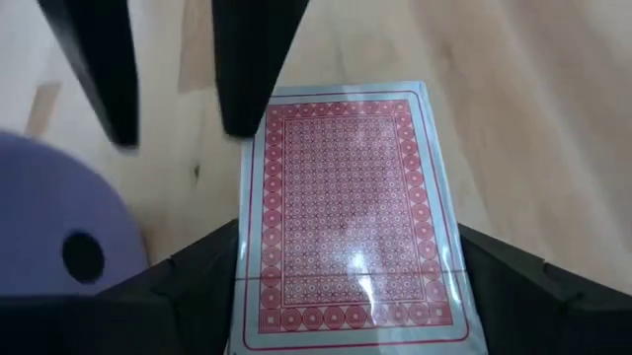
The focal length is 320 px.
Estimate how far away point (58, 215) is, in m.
0.090
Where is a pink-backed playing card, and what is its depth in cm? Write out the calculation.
Pixel: (345, 217)
Opposite edges: (239, 218), (454, 218)
Size in the image = 454 - 239 = 215 px
Real size ≈ 6.4 cm
Distance from the camera = focal length · real size / size in the image = 320 · 6.4 / 215 = 9.5 cm
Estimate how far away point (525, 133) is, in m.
0.137
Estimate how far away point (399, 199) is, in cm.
9.6
